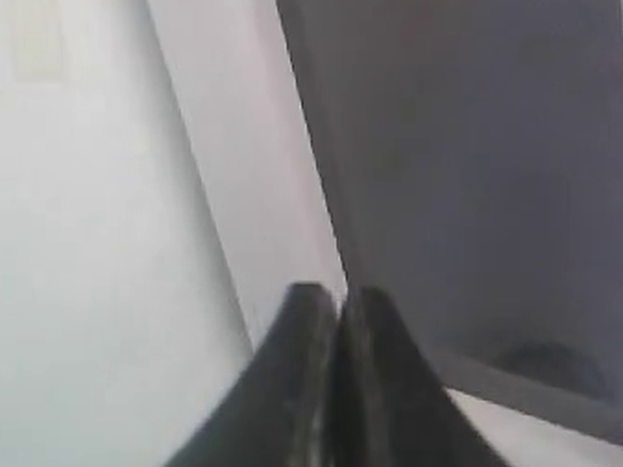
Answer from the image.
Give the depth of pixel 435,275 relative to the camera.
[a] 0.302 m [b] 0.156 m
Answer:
a
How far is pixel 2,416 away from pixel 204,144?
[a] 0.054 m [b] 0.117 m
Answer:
b
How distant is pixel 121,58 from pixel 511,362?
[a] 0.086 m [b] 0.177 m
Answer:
b
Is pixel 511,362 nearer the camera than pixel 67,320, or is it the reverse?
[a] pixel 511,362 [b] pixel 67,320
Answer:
a
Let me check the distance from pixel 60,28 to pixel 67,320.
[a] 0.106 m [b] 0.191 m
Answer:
a
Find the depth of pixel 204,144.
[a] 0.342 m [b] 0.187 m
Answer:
a
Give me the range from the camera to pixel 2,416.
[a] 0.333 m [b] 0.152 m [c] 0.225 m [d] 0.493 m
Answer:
a
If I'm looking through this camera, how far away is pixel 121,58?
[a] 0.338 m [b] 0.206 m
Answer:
a
